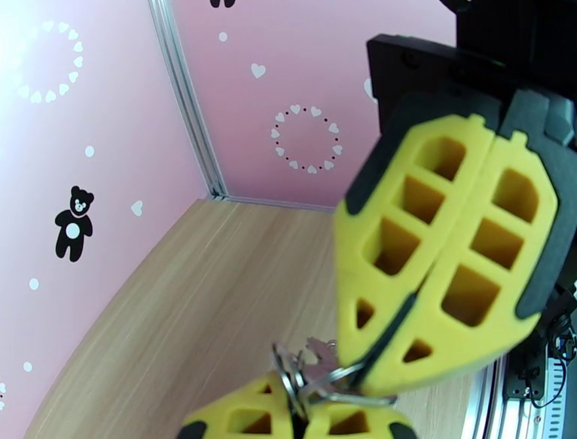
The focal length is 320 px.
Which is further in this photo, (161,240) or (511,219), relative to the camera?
(161,240)

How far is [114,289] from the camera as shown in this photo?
61.6cm

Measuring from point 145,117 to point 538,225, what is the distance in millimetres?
759

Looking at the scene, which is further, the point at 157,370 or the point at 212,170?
the point at 212,170

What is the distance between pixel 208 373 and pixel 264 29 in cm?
63.9

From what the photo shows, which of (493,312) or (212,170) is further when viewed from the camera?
(212,170)

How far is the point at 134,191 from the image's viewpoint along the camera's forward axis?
65.7 centimetres

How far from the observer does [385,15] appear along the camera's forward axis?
0.44 m

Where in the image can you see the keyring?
(330, 379)

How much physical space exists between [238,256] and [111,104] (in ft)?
1.42

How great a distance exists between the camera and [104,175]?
1.902ft

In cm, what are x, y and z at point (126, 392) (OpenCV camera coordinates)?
(-27.5, 28.8, 41.4)

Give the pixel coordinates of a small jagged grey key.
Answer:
[319,344]

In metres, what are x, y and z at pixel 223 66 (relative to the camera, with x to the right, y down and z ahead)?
(-0.151, -0.350, 0.651)

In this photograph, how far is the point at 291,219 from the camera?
68.6cm

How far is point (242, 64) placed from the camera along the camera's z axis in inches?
24.71

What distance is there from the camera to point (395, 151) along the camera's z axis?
0.07m

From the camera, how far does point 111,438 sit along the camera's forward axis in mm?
343

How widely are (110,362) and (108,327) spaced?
0.294 feet
